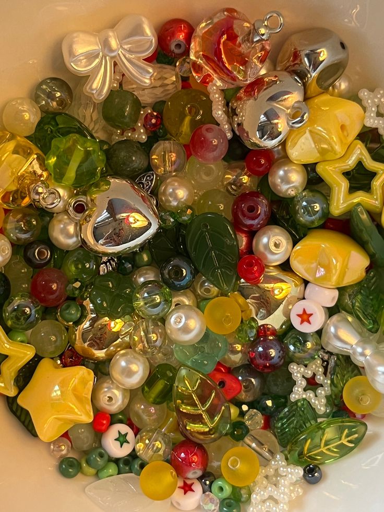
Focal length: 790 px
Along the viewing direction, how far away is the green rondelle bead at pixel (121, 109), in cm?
16.0 cm.

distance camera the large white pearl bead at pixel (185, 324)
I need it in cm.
15.9 cm.

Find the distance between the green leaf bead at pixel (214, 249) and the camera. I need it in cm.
16.1 cm.

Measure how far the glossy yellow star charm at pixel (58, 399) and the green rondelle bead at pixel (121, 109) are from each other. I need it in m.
0.060 m.

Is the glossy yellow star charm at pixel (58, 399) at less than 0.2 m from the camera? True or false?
True.

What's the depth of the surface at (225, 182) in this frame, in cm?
16.9 cm.

